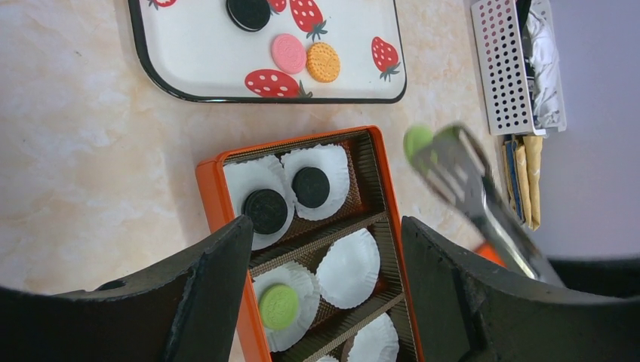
Query: Is the point at 158,342 less than 10 cm away from where the picture was taken? Answer yes or no.
Result: yes
Query: The point at 417,53 — depth (centimeters)?
Result: 53.6
Query: The point at 586,240 and the point at 158,342: distance (centimeters)?
Result: 91.5
Query: i need the depth for the point at 475,81
[centimeters]
Result: 65.0
